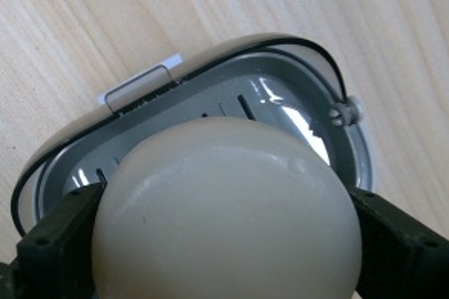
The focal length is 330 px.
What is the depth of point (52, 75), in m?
0.152
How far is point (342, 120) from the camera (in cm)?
13.9
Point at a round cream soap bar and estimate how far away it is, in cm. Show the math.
Position in the image: (227, 238)
Endpoints: (94, 243), (359, 243)
Size in pixels = 359 - 94 = 265 px
Physical size ≈ 6.1 cm
Distance from the camera = focal length * physical size / size in pixels = 330 * 6.1 / 265 = 7.6 cm
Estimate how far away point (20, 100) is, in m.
0.153
